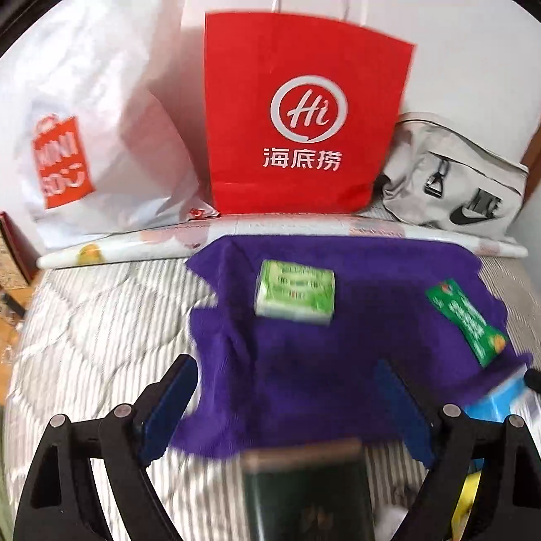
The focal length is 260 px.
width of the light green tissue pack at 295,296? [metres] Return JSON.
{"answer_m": 0.08}
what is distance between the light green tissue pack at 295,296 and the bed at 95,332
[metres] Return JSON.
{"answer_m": 0.22}
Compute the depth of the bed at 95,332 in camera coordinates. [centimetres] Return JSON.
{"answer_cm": 22}
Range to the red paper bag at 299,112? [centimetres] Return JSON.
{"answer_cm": 23}
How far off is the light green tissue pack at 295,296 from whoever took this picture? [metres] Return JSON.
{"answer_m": 0.24}
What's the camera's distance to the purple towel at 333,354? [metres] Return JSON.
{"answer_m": 0.23}
